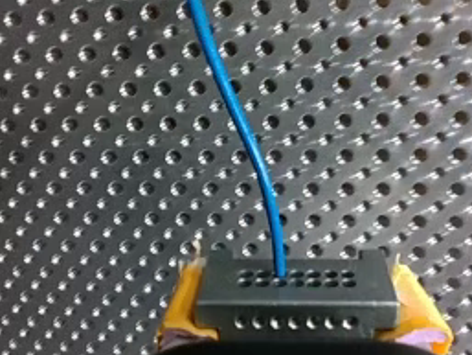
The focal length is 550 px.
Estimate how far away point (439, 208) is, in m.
0.31
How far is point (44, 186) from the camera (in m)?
0.34
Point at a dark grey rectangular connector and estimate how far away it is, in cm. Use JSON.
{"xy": [333, 298], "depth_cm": 11.3}
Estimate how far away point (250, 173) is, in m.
0.32
